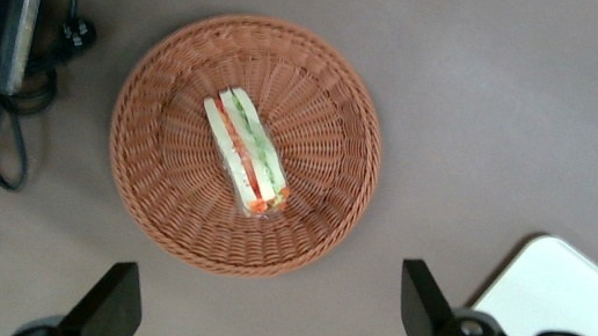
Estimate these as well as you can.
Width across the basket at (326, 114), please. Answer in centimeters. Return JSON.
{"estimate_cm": 29.1}
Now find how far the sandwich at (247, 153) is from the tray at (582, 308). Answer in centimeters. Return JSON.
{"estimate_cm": 48.9}
